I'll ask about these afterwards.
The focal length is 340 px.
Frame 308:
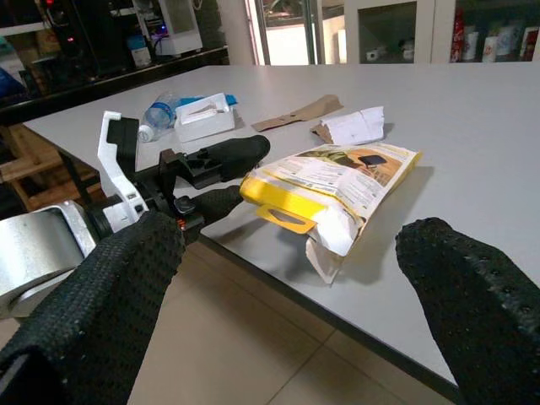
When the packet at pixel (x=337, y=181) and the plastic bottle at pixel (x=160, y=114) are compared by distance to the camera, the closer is the packet.
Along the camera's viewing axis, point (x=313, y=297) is 244 millimeters out.
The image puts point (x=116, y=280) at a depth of 68 millimeters.
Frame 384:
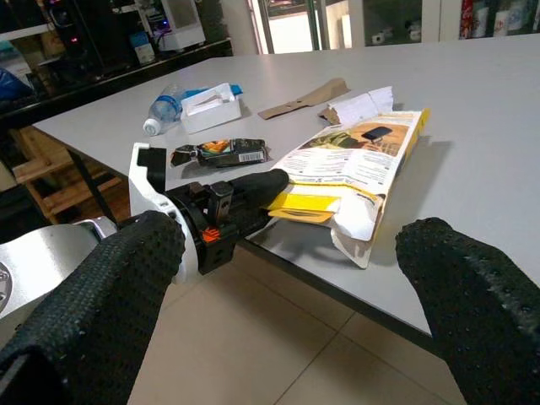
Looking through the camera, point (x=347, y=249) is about 244 millimeters away.
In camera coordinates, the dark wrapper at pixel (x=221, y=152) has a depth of 419 millimeters.
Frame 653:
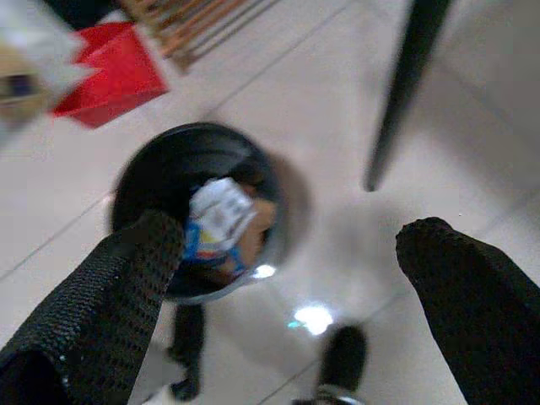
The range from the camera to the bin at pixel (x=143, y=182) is 538 millimeters.
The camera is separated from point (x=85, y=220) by 779 millimeters.
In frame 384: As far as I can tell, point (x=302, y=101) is 584 millimeters from the camera.
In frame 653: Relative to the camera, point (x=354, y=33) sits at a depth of 745 millimeters.
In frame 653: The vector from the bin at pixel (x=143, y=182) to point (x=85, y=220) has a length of 337 millimeters.
